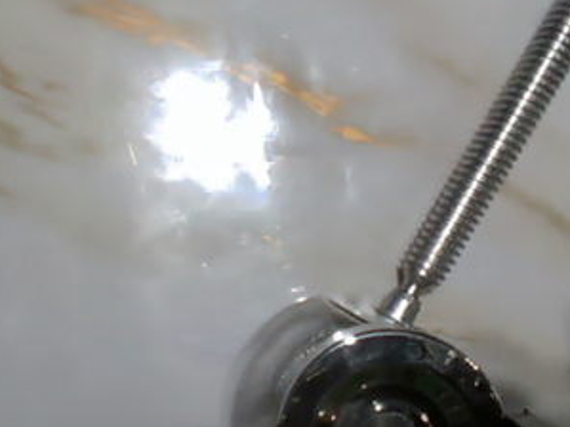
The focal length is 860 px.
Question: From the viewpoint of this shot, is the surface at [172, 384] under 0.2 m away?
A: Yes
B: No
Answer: B

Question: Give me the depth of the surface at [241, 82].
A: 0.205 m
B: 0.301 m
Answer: B

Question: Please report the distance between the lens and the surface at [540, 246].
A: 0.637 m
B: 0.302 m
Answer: B

